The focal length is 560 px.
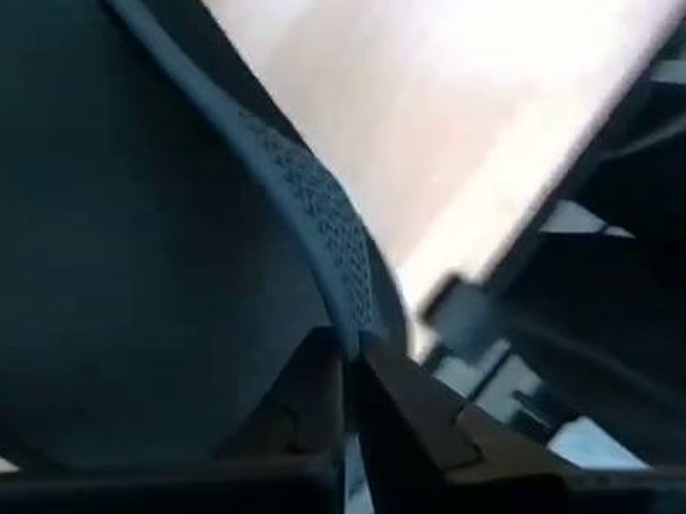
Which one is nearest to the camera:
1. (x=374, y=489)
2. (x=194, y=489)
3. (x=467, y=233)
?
(x=194, y=489)

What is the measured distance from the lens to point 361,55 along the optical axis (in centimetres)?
15.4

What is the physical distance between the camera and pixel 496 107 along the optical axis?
0.20m

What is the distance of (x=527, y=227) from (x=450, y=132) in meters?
0.07

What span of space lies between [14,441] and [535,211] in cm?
20.6

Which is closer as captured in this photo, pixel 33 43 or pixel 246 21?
pixel 33 43

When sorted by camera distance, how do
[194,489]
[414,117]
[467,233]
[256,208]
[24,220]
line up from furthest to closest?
[467,233], [414,117], [256,208], [24,220], [194,489]

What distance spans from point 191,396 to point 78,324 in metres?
0.04

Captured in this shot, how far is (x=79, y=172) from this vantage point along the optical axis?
12.1 centimetres

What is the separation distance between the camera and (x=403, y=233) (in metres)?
0.20

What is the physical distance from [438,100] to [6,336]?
0.14 metres

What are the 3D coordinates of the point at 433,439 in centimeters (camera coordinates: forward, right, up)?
(6.6, 1.0, -2.1)

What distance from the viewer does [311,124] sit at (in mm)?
153

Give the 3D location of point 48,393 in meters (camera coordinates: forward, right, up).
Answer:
(0.136, -0.075, -0.035)

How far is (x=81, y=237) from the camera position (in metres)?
0.13

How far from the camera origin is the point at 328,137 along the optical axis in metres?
0.16

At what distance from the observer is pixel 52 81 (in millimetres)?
111

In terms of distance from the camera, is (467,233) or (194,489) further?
(467,233)

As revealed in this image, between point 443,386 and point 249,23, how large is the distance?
9.7cm

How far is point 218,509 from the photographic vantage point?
3.5cm

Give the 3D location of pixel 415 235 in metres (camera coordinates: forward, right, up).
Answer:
(0.200, 0.025, 0.008)

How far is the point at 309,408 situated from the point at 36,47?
0.300 ft

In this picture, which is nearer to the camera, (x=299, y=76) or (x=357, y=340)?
(x=357, y=340)
